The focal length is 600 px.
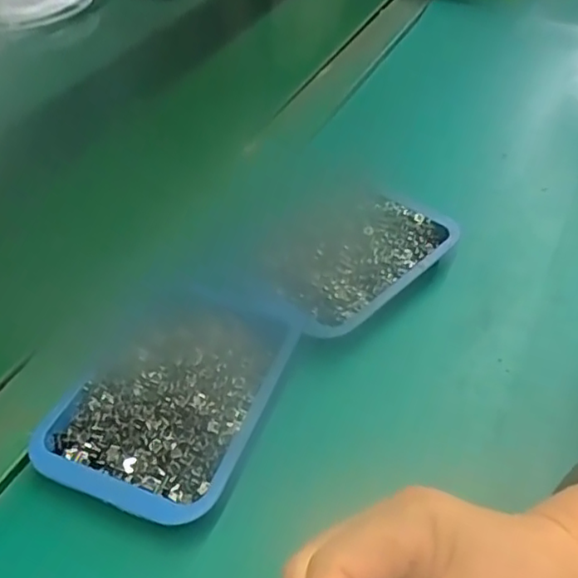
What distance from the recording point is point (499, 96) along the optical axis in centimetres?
78.9

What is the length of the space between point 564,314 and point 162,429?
0.923 ft

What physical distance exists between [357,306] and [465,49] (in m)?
0.492

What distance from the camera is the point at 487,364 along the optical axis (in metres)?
0.390

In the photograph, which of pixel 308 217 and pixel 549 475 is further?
pixel 308 217

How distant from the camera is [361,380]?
14.66 inches

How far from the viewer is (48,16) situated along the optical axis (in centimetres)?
83.0

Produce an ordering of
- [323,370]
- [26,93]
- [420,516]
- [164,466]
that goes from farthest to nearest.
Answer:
[26,93], [323,370], [164,466], [420,516]

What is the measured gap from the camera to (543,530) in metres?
0.237

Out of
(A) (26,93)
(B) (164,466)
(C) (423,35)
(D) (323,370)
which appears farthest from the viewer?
(A) (26,93)

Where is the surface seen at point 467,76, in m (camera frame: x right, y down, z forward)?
(0.231, -0.275, 0.775)

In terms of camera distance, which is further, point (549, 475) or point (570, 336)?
point (570, 336)

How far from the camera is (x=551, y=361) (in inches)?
15.24

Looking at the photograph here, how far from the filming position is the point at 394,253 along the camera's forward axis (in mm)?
426

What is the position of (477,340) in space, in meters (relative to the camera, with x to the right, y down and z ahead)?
(0.127, 0.035, 0.405)

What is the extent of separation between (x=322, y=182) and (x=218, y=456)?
784 millimetres

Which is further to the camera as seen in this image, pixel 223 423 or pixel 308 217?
pixel 308 217

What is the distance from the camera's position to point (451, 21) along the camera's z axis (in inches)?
29.10

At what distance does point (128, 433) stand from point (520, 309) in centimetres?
27.7

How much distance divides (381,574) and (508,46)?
70.8 centimetres

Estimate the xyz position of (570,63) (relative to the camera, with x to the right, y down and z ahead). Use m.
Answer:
(0.340, -0.272, 0.722)

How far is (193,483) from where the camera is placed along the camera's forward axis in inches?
12.72
